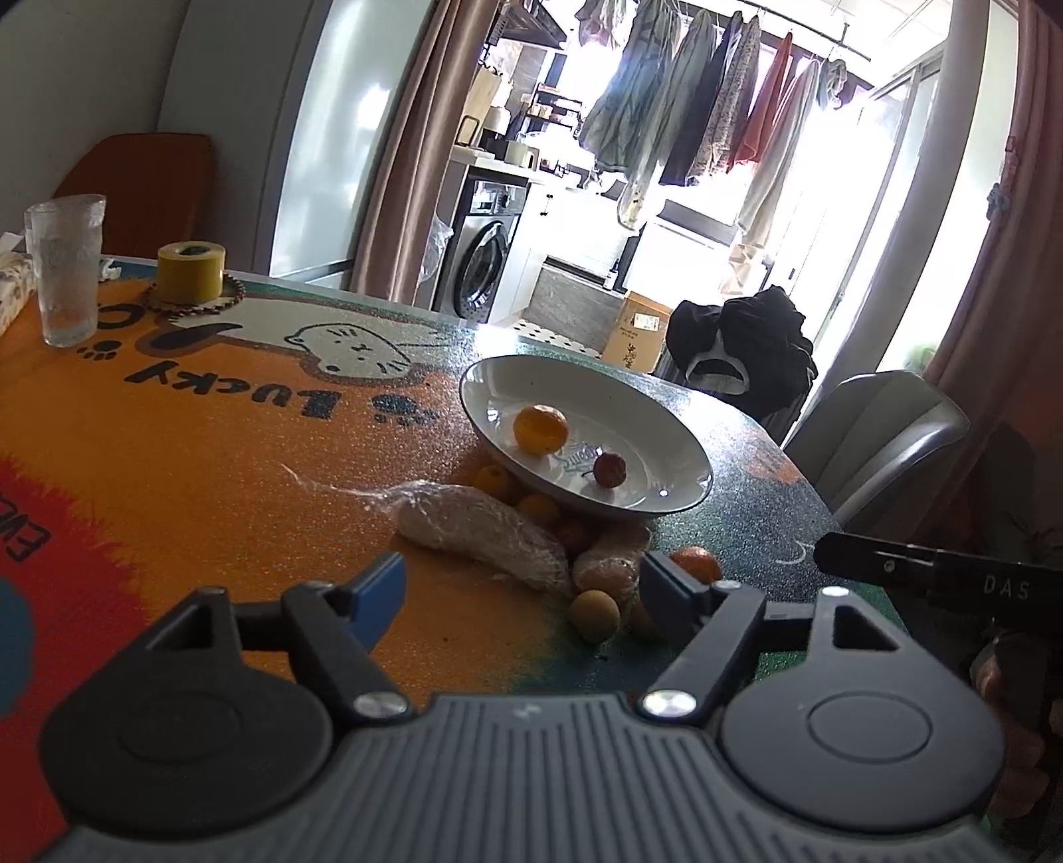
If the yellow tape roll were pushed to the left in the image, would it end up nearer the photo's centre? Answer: no
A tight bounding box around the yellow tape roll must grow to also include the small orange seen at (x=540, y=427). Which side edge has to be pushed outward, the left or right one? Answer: right
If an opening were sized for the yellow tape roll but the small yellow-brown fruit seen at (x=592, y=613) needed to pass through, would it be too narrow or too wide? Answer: too wide
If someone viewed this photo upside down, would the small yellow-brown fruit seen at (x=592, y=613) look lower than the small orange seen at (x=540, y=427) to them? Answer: no
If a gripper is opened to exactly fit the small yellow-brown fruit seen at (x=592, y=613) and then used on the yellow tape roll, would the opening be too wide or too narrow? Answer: too narrow
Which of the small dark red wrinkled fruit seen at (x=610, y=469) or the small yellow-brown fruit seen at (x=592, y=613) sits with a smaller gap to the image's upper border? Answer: the small dark red wrinkled fruit
